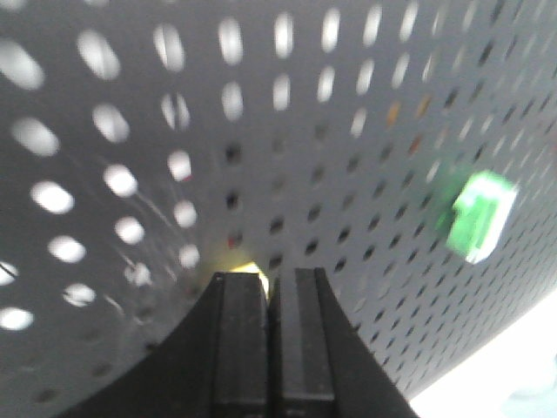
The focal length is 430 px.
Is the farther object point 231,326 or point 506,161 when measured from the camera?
point 506,161

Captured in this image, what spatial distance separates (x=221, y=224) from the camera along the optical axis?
14.0cm

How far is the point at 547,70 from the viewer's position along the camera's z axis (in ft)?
0.663

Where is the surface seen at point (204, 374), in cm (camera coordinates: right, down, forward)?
(-1.0, 3.0, 6.9)

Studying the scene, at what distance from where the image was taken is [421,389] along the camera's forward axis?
1.000 feet

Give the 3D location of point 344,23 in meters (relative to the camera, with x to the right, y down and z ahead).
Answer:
(0.023, -0.051, 0.132)

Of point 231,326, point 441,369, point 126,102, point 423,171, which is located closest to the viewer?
point 231,326

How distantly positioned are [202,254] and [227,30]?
0.070 m

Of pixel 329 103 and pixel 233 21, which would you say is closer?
pixel 233 21

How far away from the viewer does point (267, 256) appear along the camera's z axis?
0.157 meters

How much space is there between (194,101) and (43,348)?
8.3cm

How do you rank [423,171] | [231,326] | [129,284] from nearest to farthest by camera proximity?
1. [231,326]
2. [129,284]
3. [423,171]

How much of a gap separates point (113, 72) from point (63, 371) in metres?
0.090

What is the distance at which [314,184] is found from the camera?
155 millimetres

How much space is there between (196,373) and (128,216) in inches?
2.46

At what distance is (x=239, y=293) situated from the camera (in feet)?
0.319

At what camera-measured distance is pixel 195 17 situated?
0.110 m

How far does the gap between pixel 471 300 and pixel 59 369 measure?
0.245 m

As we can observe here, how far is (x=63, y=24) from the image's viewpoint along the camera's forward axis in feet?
0.313

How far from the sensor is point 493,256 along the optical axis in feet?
0.882

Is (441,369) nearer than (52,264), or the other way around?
(52,264)

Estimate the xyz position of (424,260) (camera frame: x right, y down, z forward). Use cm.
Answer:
(8.0, 3.6, 22.1)
